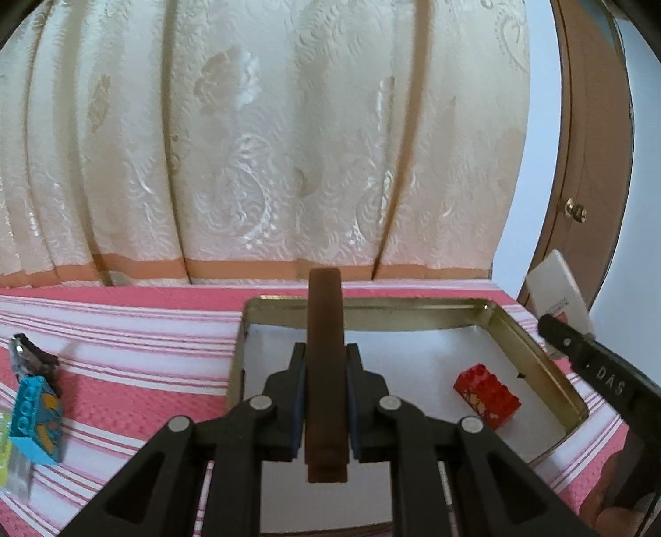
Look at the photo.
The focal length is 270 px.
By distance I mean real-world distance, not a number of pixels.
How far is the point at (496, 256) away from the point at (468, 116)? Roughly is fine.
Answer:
359 millimetres.
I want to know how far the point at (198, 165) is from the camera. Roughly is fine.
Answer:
276 millimetres.
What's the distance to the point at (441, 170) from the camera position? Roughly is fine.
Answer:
330 millimetres.
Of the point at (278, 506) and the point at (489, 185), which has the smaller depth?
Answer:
The point at (278, 506).
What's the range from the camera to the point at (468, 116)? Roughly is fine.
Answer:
296 millimetres.
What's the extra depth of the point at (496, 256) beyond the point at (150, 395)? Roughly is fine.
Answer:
367 millimetres.
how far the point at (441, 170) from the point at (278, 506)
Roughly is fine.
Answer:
401 millimetres.
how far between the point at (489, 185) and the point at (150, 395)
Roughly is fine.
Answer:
512 millimetres.
